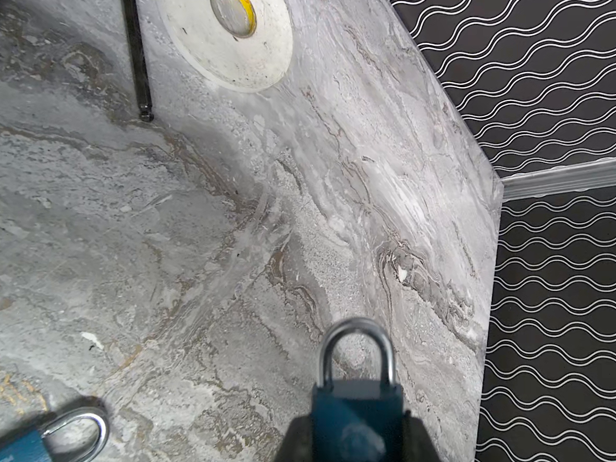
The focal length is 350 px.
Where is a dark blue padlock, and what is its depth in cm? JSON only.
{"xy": [355, 415], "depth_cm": 8.5}
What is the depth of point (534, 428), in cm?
58.6
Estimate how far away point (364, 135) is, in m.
0.42
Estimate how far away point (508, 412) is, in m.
0.62
